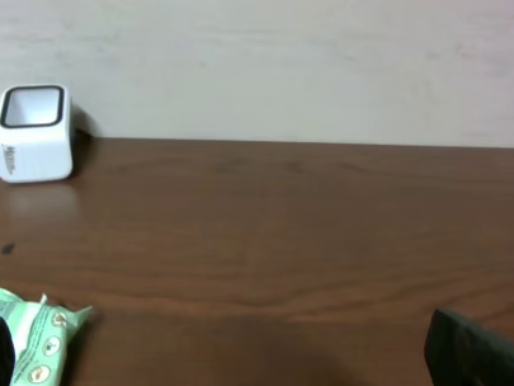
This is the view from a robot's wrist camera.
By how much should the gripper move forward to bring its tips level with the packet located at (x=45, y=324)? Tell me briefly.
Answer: About 14.1 cm along the axis.
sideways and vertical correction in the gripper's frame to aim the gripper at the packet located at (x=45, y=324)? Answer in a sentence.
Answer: Move 11.2 cm to the left and 11.7 cm down.
